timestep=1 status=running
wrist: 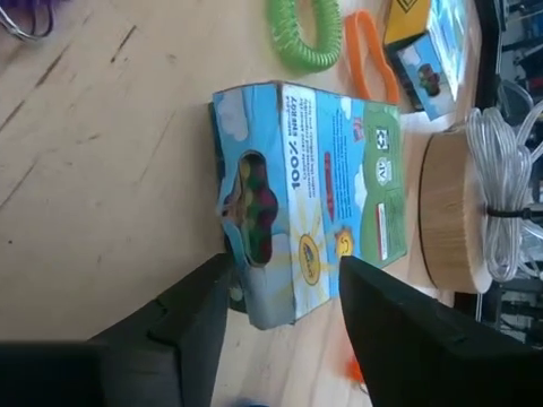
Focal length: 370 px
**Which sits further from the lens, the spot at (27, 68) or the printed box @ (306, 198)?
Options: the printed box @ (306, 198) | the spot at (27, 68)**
the printed box @ (306, 198)

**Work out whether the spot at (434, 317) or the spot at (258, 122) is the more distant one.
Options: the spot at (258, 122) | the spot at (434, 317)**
the spot at (258, 122)

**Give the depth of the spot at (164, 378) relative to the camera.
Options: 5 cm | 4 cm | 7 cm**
5 cm

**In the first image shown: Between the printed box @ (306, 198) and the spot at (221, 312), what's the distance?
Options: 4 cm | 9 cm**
4 cm

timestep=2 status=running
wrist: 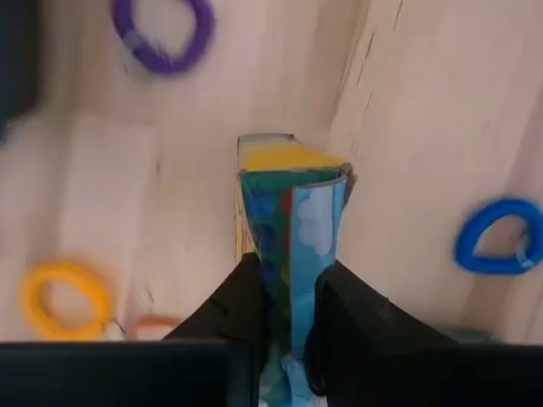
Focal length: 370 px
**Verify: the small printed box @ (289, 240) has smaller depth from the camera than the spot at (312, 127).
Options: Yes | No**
Yes

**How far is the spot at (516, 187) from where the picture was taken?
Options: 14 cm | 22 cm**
22 cm

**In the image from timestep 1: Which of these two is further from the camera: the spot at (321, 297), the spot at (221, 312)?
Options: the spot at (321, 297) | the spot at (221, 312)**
the spot at (321, 297)

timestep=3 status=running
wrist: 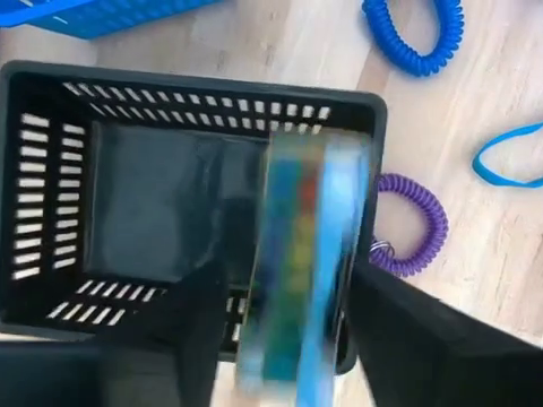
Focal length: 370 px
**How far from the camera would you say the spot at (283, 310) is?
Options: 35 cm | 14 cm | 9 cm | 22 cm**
9 cm

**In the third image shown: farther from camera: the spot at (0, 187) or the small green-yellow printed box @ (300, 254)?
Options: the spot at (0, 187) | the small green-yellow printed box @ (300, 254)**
the spot at (0, 187)

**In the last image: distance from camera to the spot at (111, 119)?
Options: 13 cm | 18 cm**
18 cm

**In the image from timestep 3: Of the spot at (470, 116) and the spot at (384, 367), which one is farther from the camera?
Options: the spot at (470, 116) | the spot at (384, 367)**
the spot at (470, 116)

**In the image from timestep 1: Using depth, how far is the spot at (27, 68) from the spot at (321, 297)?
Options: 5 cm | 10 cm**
10 cm

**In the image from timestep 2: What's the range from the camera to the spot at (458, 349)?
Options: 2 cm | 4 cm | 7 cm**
4 cm

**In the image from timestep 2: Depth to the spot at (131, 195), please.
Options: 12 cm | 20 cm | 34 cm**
20 cm

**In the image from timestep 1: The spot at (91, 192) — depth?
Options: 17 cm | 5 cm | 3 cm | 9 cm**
9 cm

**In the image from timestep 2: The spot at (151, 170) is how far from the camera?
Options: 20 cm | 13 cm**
20 cm

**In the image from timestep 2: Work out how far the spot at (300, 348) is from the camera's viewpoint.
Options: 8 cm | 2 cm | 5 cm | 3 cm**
8 cm

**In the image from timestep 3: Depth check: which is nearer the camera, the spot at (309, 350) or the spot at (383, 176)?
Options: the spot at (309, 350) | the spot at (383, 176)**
the spot at (309, 350)

